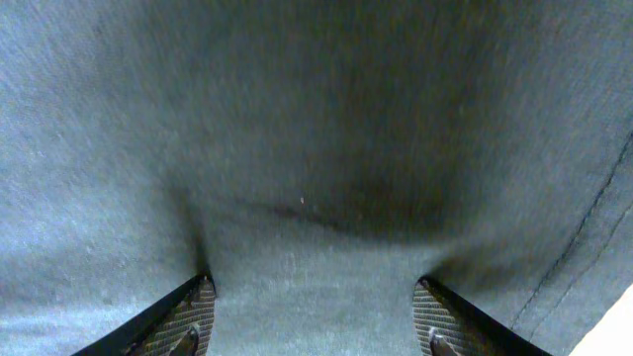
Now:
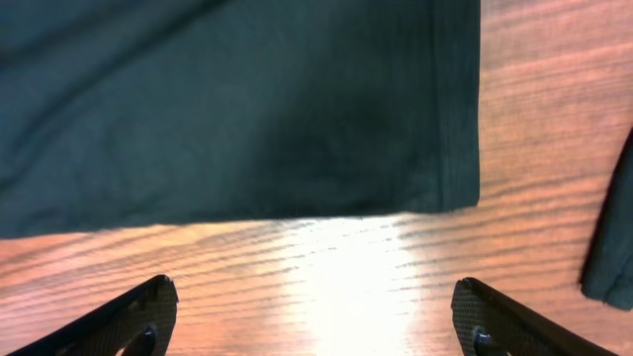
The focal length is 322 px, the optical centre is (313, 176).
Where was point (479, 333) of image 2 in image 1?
on the gripper
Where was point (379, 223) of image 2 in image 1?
hidden
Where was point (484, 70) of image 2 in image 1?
out of view
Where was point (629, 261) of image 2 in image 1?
out of view
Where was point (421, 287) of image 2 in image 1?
out of view
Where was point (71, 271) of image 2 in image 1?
out of view
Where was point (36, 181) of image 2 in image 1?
out of view
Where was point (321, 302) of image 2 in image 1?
out of view
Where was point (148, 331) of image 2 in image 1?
on the gripper
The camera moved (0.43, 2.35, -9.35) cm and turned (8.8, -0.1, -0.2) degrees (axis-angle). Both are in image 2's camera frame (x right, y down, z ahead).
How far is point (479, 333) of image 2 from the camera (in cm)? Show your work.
In image 1: it moves with the camera, so can't triangulate
Depth ≈ 8.1 cm
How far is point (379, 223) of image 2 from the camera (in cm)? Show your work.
In image 1: hidden, so can't triangulate
Depth ≈ 18.3 cm
